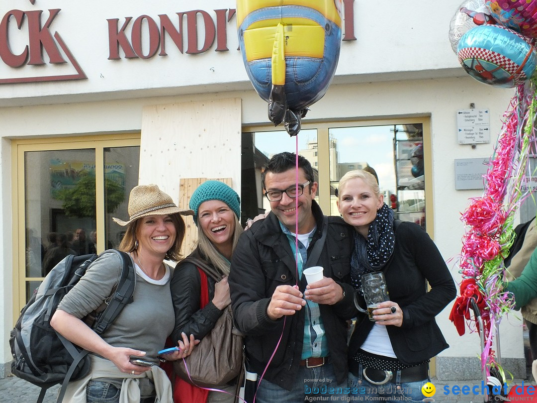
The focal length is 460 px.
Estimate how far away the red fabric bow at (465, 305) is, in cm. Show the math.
Edges: (463, 279), (462, 335)
True size ≈ 26.1 cm
Size in the image = √((463 − 462)² + (335 − 279)²) = 56 px
Depth = focal length × true size ÷ size in the image = 460 × 26.1 ÷ 56 = 214.4 cm
